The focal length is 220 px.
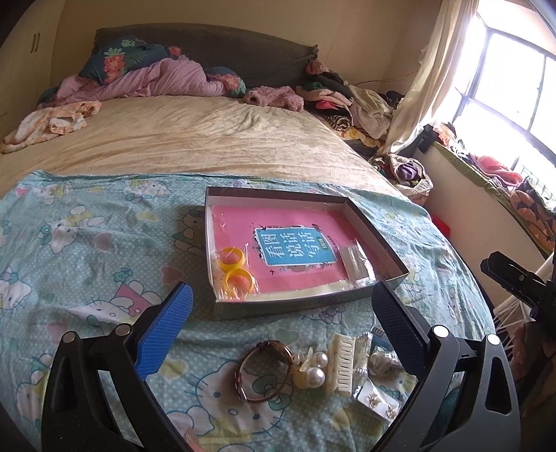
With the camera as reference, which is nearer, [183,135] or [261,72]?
[183,135]

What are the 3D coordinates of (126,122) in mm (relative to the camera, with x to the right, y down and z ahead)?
(-570, -386, 619)

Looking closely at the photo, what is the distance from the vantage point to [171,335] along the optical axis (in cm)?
8.1

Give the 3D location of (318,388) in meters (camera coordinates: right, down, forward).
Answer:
(0.044, 0.177, 0.191)

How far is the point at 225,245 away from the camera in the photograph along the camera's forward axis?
31.4cm

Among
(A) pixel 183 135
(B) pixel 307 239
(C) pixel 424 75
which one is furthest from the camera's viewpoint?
(C) pixel 424 75

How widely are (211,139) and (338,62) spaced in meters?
2.054

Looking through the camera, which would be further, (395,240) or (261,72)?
(261,72)

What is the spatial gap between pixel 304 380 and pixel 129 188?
16.48 inches

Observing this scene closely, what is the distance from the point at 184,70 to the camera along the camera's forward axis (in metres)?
1.030

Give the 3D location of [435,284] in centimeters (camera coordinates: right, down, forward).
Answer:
(32.5, 12.2, 36.3)

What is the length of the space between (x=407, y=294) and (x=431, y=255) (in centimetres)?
19.5

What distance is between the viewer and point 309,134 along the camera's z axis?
0.975m

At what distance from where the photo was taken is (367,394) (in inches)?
7.24

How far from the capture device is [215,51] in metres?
1.370

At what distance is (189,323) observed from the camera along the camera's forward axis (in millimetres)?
208

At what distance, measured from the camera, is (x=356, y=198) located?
1.841ft

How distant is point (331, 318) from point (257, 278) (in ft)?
0.361

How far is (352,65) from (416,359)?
8.575ft

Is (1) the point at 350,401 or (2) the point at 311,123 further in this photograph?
(2) the point at 311,123

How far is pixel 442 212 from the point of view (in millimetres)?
1473

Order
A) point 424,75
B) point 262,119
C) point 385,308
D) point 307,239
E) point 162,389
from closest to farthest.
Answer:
point 385,308, point 162,389, point 307,239, point 262,119, point 424,75

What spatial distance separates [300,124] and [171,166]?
84.2cm
